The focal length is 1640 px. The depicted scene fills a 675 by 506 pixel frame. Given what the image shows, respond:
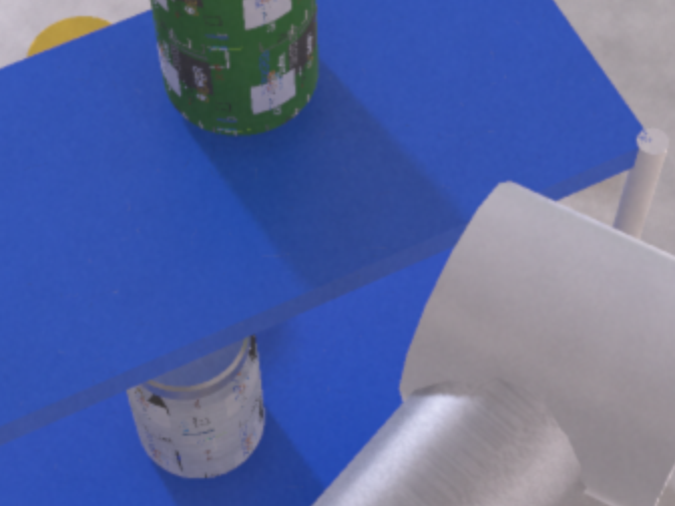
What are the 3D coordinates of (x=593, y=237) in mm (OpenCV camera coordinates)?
(92, -5, 590)

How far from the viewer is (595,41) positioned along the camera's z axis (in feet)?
3.76

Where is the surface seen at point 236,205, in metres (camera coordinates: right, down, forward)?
(-0.045, -0.021, 0.735)

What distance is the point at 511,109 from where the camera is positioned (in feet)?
2.49

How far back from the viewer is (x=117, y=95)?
0.76 metres

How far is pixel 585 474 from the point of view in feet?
1.91

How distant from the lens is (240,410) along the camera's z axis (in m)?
0.91

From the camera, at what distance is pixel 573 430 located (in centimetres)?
57.2

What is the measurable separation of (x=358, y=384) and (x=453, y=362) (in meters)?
0.42

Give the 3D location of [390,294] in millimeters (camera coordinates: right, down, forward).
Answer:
(33, 26, 1030)

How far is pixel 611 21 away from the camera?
1.15 metres

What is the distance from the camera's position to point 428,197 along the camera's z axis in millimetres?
736

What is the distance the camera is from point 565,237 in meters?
0.59
